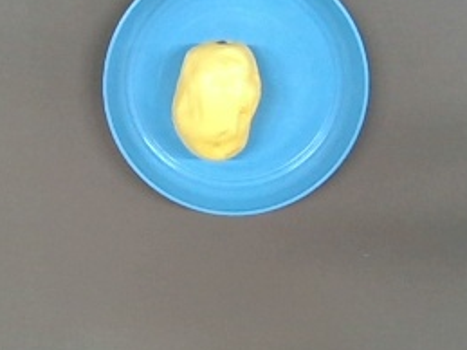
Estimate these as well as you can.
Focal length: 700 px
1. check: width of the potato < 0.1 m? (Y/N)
Y
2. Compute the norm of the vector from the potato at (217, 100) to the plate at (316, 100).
about 0.087 m
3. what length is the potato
about 0.089 m
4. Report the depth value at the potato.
about 0.505 m
